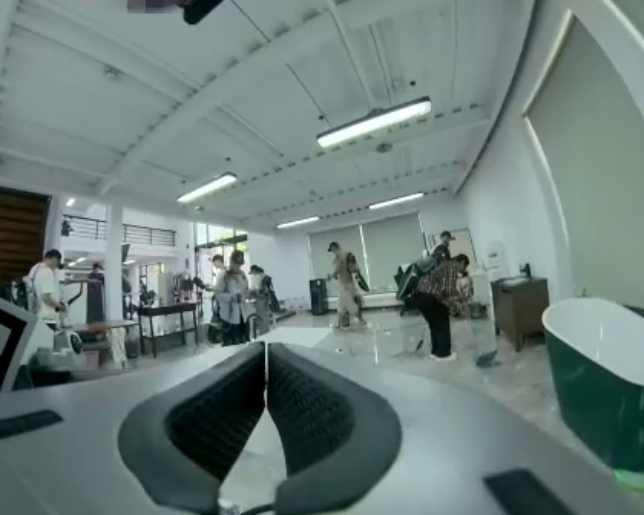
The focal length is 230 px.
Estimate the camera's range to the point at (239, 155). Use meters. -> Approx. 2.812 meters
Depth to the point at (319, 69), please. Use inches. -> Approx. 65.3 inches
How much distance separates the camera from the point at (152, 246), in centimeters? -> Approx. 448.0 centimeters
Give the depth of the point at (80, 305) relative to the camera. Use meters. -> Approx. 2.415 meters
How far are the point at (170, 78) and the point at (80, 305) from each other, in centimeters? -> Approx. 366.8 centimeters
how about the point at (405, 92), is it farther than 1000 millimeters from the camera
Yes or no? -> Yes
